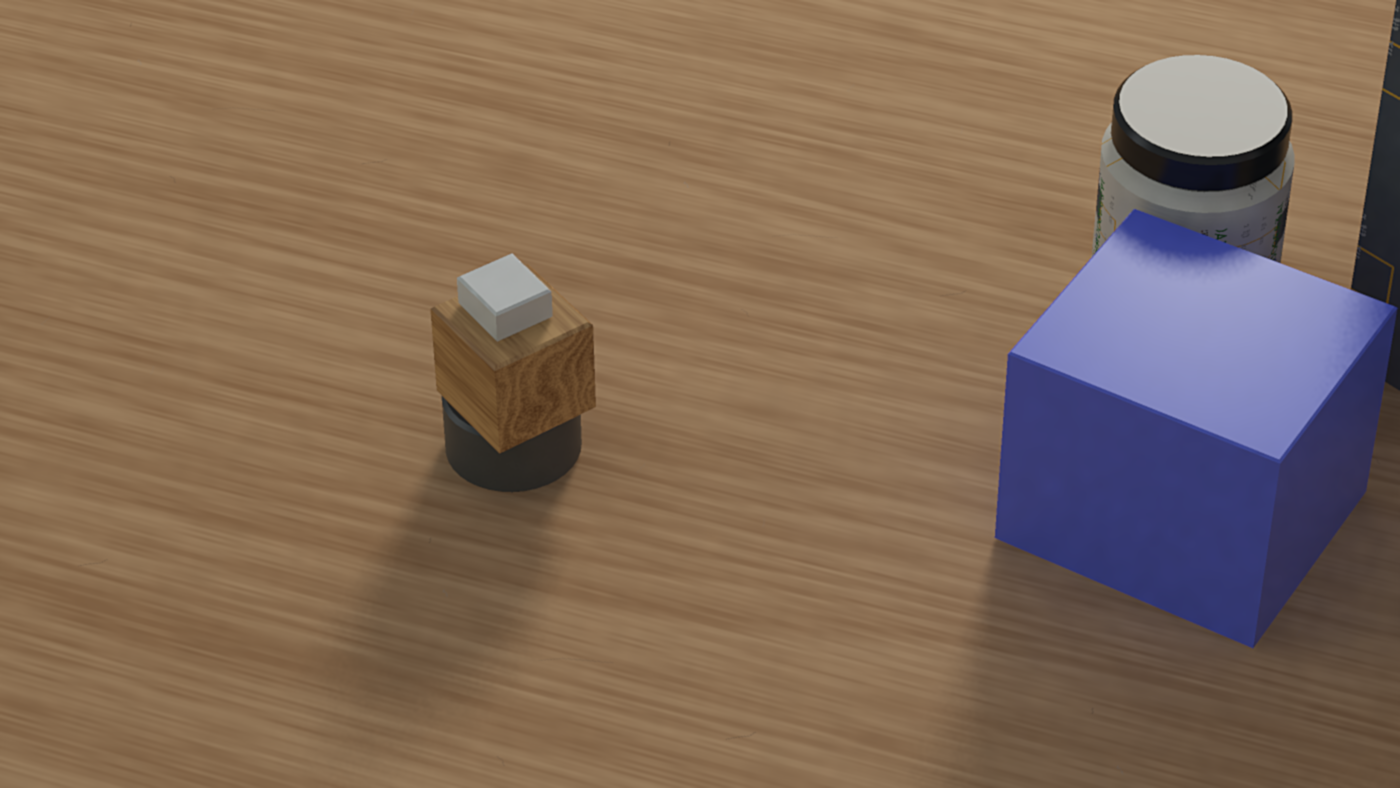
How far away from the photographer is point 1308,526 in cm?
110.8

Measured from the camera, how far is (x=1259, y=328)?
1095 mm

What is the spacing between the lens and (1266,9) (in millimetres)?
1364

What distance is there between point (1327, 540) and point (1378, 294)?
3.80 inches

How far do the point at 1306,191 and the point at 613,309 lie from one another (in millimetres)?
264

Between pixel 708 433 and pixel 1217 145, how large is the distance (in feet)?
0.65

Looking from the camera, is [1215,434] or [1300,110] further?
[1300,110]

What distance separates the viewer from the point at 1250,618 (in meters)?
1.10

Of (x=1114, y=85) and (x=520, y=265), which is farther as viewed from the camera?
(x=1114, y=85)

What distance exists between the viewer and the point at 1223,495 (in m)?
1.07

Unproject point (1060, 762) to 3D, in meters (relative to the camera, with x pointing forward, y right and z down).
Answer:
(1.069, 0.112, 0.114)

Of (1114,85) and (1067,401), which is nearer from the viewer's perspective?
(1067,401)

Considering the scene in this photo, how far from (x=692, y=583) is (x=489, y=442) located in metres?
0.08

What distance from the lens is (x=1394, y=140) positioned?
1139 millimetres

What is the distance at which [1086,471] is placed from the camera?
1099 mm

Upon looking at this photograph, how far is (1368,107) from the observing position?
131.6 cm

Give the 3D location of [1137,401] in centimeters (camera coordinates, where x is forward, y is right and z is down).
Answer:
(107.0, 13.6, 0.2)
